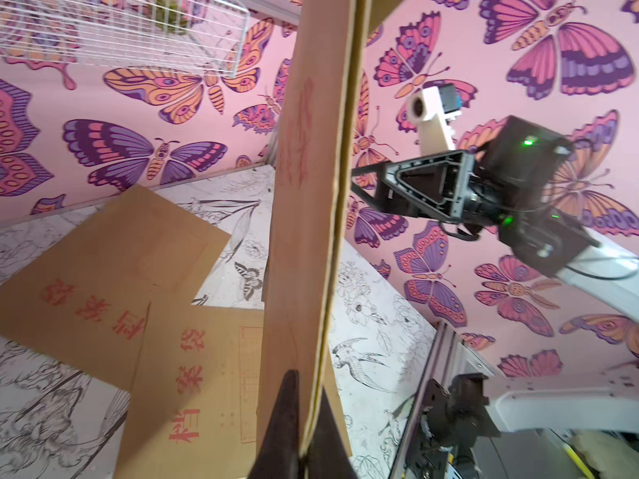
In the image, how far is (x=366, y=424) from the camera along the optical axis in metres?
0.509

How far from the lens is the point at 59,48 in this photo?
34.3 cm

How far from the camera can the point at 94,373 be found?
353 mm

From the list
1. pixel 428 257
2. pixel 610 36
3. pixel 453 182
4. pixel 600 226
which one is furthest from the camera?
pixel 428 257

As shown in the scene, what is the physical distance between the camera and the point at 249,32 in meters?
0.563

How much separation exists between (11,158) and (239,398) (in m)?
0.490

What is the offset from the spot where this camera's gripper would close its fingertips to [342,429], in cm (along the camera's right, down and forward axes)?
(4.5, 26.1, 38.3)

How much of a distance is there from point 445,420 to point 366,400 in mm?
143

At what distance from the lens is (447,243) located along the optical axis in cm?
73.6

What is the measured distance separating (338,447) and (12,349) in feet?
1.602

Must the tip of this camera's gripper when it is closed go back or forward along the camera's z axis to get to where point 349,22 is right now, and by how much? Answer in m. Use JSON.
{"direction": "back", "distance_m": 0.041}

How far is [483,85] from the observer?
0.588 metres

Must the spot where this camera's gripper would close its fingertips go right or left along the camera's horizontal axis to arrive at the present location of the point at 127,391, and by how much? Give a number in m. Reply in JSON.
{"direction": "left", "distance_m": 0.260}

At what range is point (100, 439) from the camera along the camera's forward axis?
12.63 inches

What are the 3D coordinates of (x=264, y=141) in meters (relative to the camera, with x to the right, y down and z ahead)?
(-0.179, -0.298, 0.854)

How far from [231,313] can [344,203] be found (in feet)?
1.630

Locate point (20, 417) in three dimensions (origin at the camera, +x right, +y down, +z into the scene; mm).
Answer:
(-351, 196, 297)

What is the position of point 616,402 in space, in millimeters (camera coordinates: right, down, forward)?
(382, 198, 377)

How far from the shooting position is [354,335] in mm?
623

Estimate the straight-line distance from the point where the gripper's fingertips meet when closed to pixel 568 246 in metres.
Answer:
0.374

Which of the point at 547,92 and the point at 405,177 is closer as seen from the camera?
the point at 405,177

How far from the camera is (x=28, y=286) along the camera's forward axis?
1.215 ft

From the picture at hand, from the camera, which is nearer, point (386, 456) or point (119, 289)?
point (119, 289)

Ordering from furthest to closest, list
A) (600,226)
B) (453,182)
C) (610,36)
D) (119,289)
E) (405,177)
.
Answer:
(600,226) > (610,36) > (119,289) > (405,177) > (453,182)

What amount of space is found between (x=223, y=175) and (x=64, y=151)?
0.359m

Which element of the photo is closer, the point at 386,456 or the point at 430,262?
the point at 386,456

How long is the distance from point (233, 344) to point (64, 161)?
416 millimetres
